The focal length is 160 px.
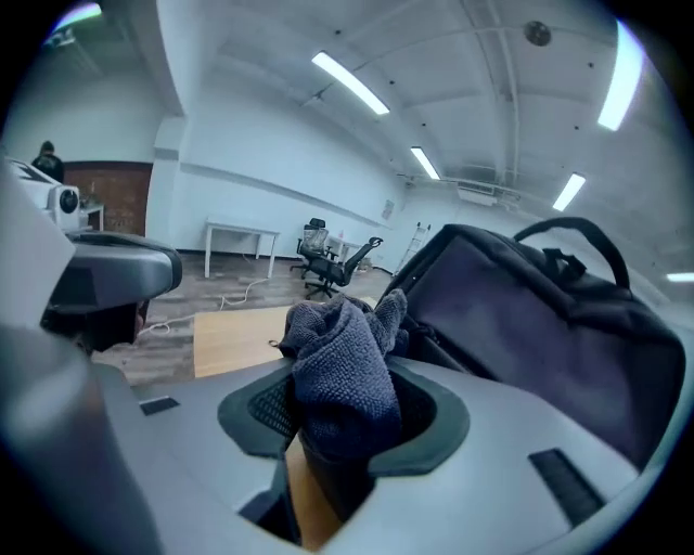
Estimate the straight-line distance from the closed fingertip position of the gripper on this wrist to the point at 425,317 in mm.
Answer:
70

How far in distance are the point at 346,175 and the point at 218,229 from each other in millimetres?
2909

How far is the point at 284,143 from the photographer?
2.427 metres

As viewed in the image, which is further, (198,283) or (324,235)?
(324,235)

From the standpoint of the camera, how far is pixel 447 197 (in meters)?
3.937

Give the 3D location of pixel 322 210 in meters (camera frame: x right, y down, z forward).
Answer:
(-0.474, -1.453, 3.557)

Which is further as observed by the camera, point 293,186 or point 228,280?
point 293,186

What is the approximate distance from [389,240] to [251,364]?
5.421 meters

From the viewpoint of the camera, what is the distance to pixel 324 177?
3195 millimetres

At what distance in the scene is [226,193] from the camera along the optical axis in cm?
227.7

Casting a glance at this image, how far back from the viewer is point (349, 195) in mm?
3751

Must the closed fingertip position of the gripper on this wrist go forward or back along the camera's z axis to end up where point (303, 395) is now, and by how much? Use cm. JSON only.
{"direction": "back", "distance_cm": 3.6}

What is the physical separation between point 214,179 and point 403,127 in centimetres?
358.0

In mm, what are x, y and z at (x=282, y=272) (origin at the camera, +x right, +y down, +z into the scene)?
(-1108, -42, 2876)

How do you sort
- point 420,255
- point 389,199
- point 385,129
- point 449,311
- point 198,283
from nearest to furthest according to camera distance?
point 449,311, point 420,255, point 198,283, point 385,129, point 389,199

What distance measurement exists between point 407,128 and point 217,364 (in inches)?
159.97

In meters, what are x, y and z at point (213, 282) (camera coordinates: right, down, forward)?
(-1.716, 0.098, 1.830)

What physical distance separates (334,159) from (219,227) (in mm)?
2705

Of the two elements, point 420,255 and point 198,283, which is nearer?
point 420,255

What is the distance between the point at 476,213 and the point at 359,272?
3.511 meters

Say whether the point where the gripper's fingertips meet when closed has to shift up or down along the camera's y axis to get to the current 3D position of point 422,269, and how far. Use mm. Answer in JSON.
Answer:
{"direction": "up", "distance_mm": 58}

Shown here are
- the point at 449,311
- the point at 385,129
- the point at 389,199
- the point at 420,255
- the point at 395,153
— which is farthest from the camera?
the point at 389,199

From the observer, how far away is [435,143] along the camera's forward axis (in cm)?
267.0

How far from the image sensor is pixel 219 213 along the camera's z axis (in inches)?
92.52

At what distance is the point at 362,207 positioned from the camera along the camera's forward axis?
4.124m

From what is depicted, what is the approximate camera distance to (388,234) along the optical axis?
5.227 metres

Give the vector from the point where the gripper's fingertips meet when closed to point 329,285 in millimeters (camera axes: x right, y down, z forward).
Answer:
(-214, 110, 2383)
